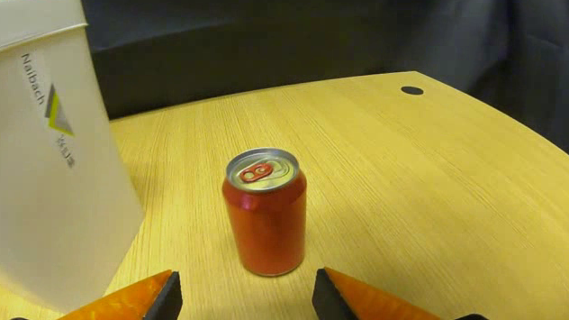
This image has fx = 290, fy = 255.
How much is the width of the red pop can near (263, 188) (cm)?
Approx. 5.4 cm

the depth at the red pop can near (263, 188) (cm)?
Approx. 18.3 cm

